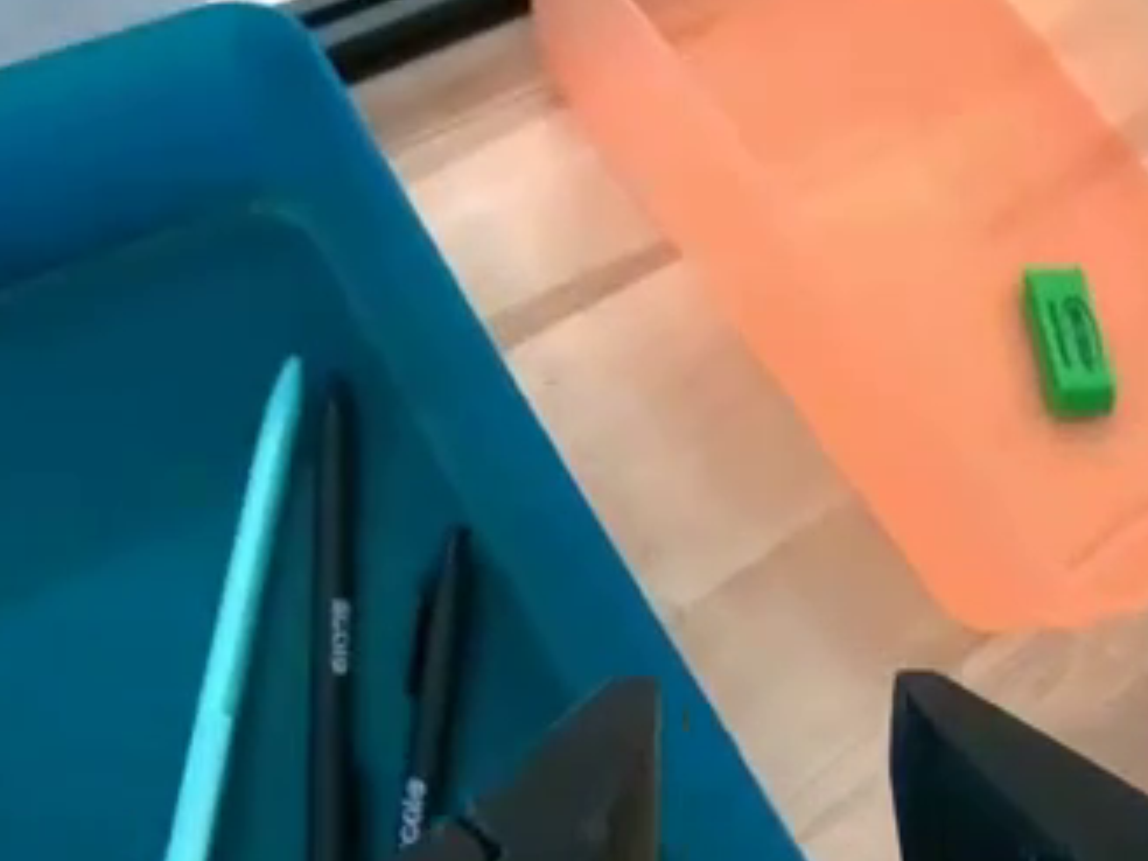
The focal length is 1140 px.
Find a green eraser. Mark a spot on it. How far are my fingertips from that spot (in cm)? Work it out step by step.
Where the fingertips would meet: pixel (795, 730), depth ≈ 11.0 cm
Green eraser: pixel (1069, 344), depth ≈ 35.4 cm
Forward = object depth - fingertip depth = 35.4 - 11.0 = 24.4 cm
Right of the fingertips ≈ 10.8 cm
Down from the fingertips ≈ -7.8 cm
Total distance = sqrt(forward^2 + right^2 + down^2) = sqrt(24.4^2 + 10.8^2 + (-7.8)^2) = 27.8 cm
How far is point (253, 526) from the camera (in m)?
0.28
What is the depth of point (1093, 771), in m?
0.08
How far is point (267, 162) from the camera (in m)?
0.30
